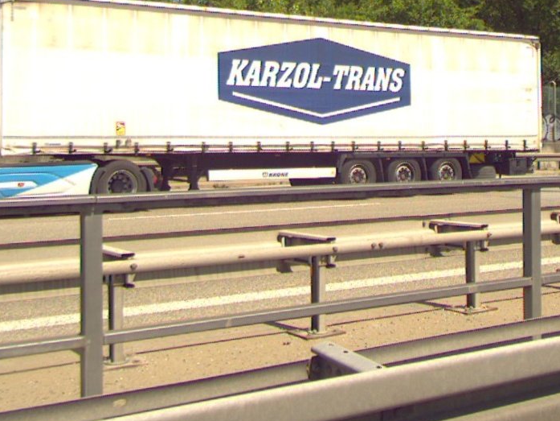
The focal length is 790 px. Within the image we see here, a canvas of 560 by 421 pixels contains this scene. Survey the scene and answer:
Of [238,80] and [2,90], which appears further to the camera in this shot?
[238,80]

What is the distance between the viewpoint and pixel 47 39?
1432cm

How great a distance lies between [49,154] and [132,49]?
8.01 ft

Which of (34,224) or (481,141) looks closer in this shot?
(34,224)

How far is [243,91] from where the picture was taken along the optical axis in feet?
53.5

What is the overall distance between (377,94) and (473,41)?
11.0 feet

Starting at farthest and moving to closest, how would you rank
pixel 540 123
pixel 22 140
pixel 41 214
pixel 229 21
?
1. pixel 540 123
2. pixel 229 21
3. pixel 22 140
4. pixel 41 214

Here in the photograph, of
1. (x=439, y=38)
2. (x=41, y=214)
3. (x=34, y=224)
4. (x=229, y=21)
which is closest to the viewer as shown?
(x=34, y=224)

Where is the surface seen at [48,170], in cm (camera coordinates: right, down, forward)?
(-420, -72, 1450)

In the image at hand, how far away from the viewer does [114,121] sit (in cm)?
1501

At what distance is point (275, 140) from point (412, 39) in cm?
443

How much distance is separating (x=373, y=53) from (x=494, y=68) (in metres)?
3.82

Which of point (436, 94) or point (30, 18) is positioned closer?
point (30, 18)

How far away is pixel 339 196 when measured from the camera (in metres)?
16.6

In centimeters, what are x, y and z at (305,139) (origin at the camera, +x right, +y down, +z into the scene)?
(56, -148, 1713)

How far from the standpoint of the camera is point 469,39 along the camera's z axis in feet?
63.6

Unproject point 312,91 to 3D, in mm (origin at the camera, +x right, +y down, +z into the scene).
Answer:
(715, -2498, 17170)

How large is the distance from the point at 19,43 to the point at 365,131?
771 cm

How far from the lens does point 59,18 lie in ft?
47.1

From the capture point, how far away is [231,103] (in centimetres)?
1621

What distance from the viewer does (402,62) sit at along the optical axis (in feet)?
60.2

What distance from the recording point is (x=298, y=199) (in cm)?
1573

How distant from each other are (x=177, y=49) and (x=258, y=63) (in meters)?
1.81
